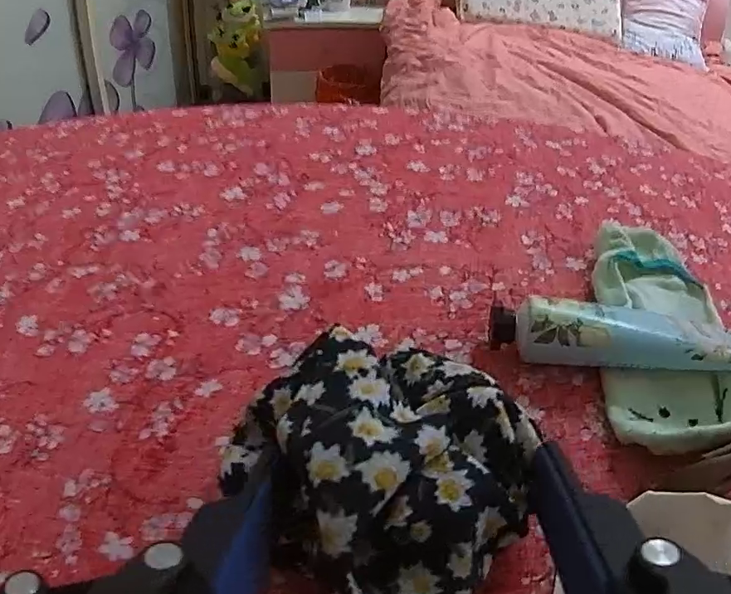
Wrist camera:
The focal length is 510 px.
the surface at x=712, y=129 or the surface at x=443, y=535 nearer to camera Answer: the surface at x=443, y=535
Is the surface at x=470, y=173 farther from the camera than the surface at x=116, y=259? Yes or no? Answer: yes
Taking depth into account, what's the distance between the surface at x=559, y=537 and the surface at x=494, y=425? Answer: roughly 3.1 centimetres
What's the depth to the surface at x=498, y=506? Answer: roughly 10.2 centimetres
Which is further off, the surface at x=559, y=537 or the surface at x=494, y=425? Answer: the surface at x=494, y=425
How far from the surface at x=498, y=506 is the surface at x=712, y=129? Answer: roughly 147.1 centimetres
